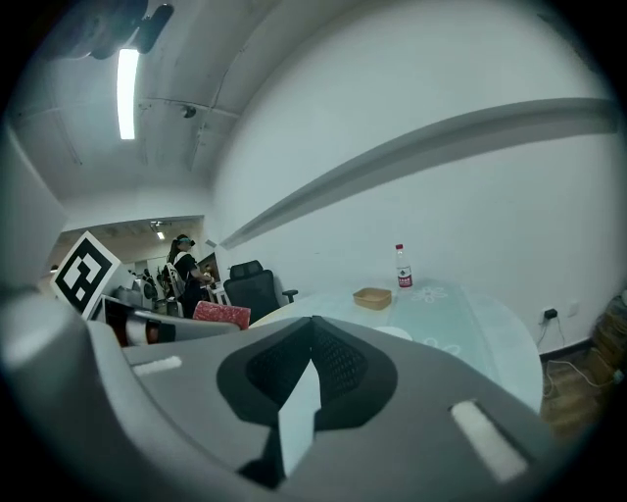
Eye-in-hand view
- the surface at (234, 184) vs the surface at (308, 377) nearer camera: the surface at (308, 377)
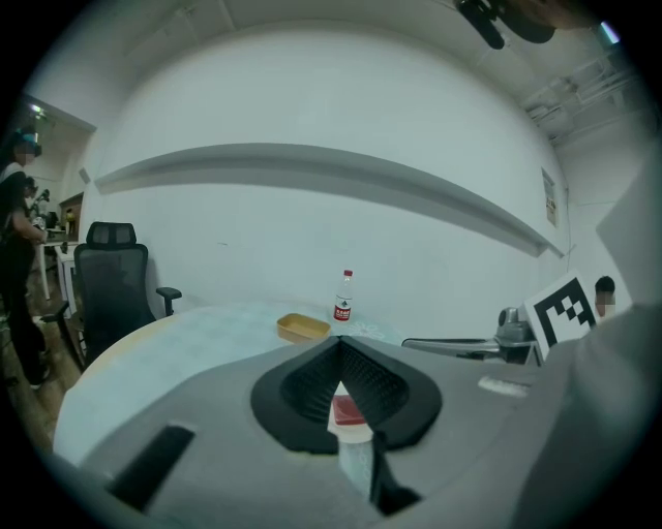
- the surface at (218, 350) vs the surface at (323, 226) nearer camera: the surface at (218, 350)
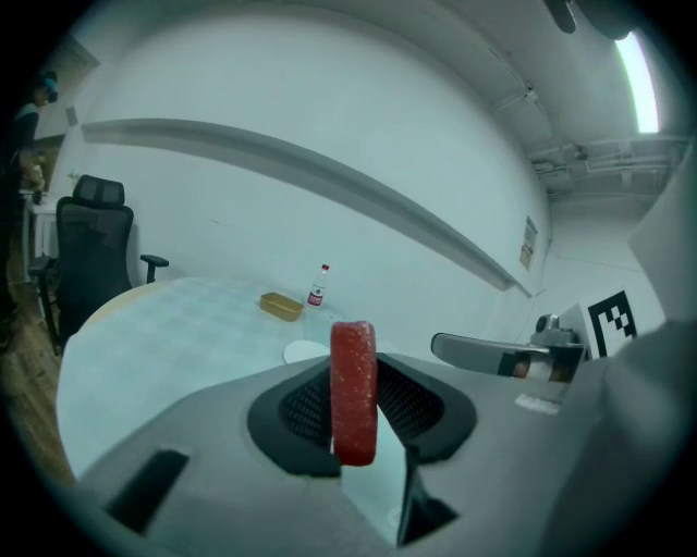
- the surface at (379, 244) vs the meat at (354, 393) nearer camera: the meat at (354, 393)
